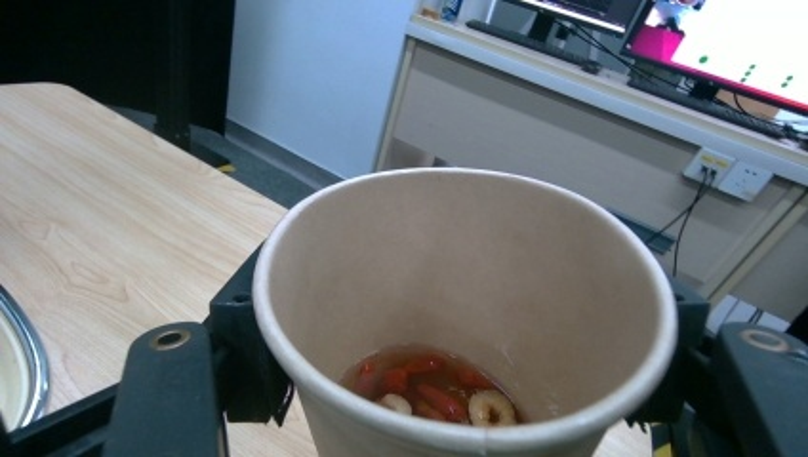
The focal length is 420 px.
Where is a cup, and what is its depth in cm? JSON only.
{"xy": [469, 261], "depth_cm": 11.5}
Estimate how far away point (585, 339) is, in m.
0.088
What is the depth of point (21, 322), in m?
0.128
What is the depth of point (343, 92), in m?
1.519
